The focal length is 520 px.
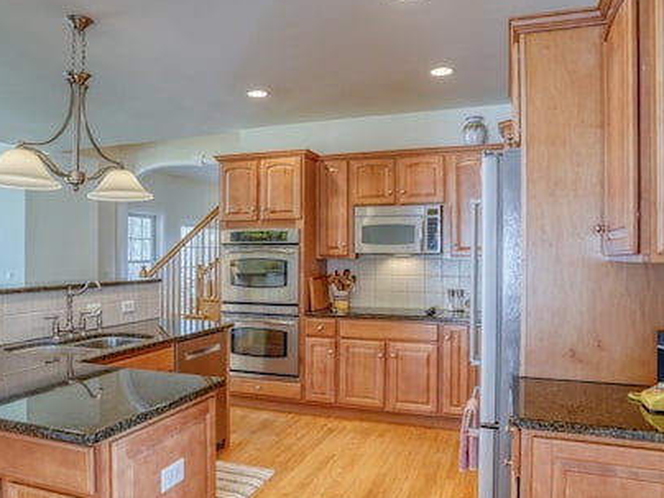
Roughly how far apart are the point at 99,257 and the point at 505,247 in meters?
6.06

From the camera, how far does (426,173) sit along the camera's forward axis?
4467 mm

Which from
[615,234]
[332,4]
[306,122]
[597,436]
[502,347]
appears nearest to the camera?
[597,436]

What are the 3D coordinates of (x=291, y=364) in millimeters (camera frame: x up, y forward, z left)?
(-1000, 4498, 359)

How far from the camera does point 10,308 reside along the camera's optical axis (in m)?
2.55

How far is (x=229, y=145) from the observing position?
6.17 metres

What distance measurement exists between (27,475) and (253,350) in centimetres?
316

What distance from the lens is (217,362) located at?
3.40 m

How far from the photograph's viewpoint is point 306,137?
5172mm

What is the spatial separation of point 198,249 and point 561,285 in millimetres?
4429

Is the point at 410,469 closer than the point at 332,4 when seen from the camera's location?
No

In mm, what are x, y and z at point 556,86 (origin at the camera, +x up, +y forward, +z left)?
(628, 2137, -861)

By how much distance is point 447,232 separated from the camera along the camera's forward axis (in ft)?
14.5

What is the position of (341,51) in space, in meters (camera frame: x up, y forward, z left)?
(1.24, 3.36, -0.05)

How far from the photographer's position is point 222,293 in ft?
15.5

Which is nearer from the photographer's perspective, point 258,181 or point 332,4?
point 332,4

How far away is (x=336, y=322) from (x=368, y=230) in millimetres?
849

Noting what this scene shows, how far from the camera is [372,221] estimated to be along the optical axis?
15.0ft

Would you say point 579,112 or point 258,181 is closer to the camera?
point 579,112

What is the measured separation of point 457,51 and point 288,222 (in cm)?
191

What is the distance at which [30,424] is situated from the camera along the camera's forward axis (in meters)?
1.42

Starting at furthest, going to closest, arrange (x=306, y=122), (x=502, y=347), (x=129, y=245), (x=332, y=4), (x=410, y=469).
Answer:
(x=129, y=245) > (x=306, y=122) > (x=410, y=469) > (x=332, y=4) > (x=502, y=347)

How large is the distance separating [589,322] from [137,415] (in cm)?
172
